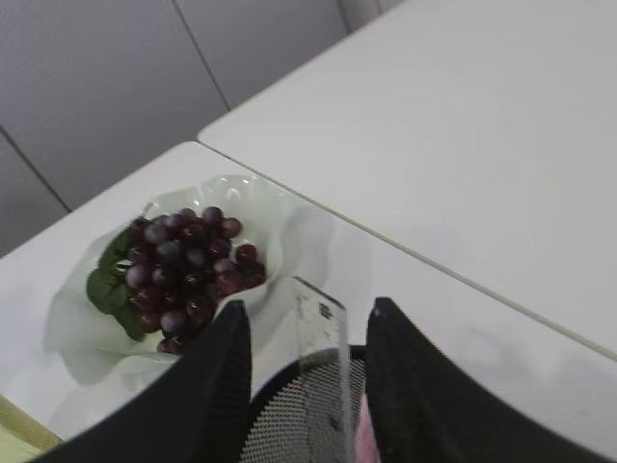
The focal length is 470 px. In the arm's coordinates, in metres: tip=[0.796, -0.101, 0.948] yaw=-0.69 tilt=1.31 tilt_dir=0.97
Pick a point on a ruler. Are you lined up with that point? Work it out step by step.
Ruler: at (323, 352)
Spot straight below the gripper: (367, 431)
Offset right in the picture ≈ -0.008 m
Offset up in the picture ≈ 0.019 m
Picture right, in the arm's axes = (cos(yaw), sin(yaw)) = (cos(-0.69), sin(-0.69)) = (0.771, -0.637)
Picture up, in the arm's axes = (-sin(yaw), cos(yaw)) = (0.637, 0.771)
Move = offset right × picture right + offset up × picture up = -0.008 × (0.771, -0.637) + 0.019 × (0.637, 0.771) = (0.006, 0.020) m
Target = tip + move = (0.796, -0.101) + (0.006, 0.020) = (0.802, -0.081) m
Distance to move = √(0.006² + 0.020²) = 0.021 m
Lined up (within 0.02 m)? 0.021 ≥ 0.02, so no
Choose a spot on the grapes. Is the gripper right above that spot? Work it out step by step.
Grapes: at (183, 268)
Spot straight below the gripper: (367, 431)
Offset right in the picture ≈ -0.141 m
Offset up in the picture ≈ 0.182 m
Picture right, in the arm's axes = (cos(yaw), sin(yaw)) = (cos(-0.69), sin(-0.69)) = (0.771, -0.637)
Picture up, in the arm's axes = (-sin(yaw), cos(yaw)) = (0.637, 0.771)
Move = offset right × picture right + offset up × picture up = -0.141 × (0.771, -0.637) + 0.182 × (0.637, 0.771) = (0.007, 0.230) m
Target = tip + move = (0.796, -0.101) + (0.007, 0.230) = (0.803, 0.129) m
Distance to move = √(0.007² + 0.230²) = 0.230 m
Lined up (within 0.02 m)? 0.230 ≥ 0.02, so no
